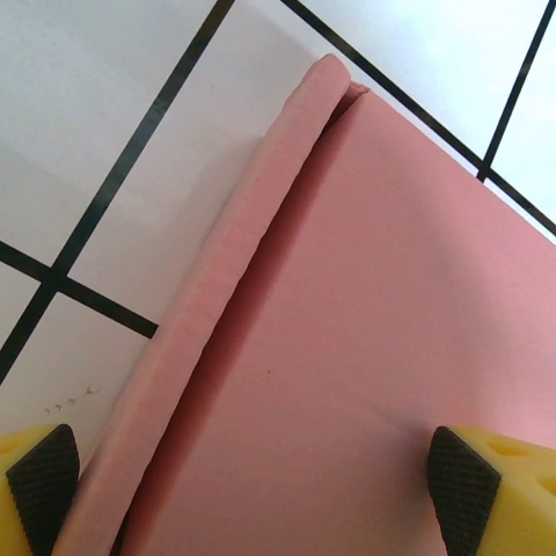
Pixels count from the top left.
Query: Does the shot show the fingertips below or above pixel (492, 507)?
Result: above
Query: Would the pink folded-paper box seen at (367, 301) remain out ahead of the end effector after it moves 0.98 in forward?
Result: no
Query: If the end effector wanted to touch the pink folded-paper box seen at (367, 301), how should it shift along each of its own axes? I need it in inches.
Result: right by 0.9, up by 1.0 and forward by 0.6
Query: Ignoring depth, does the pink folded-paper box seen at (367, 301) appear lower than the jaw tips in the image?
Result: no
